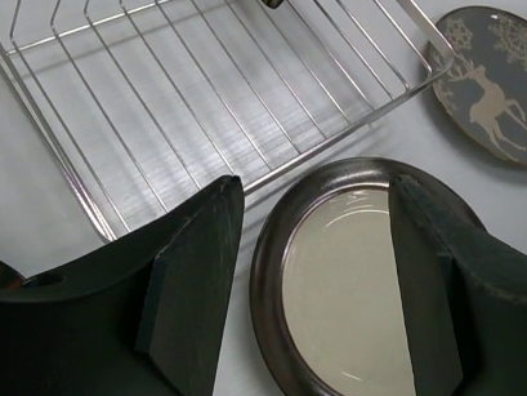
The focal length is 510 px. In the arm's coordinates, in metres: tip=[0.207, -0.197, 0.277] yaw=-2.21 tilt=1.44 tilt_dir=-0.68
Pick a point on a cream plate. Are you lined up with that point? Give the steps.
Cream plate: at (343, 290)
Spot straight below the gripper: (213, 331)
Gap right in the picture ≈ 0.099 m
Gap up in the picture ≈ 0.033 m
Picture right, in the arm's axes = (cos(yaw), sin(yaw)) = (cos(-2.21), sin(-2.21)) = (-0.597, -0.803)
Picture up, in the arm's axes = (-sin(yaw), cos(yaw)) = (0.803, -0.597)
Move = gap right * picture right + gap up * picture up = 0.099 * (-0.597, -0.803) + 0.033 * (0.803, -0.597) = (-0.033, -0.099) m
Goal = tip + move = (0.207, -0.197) + (-0.033, -0.099) = (0.174, -0.296) m
Length of the move = sqrt((-0.033)^2 + (-0.099)^2) = 0.104 m
Lined up (within 0.02 m)? 0.104 >= 0.02, so no
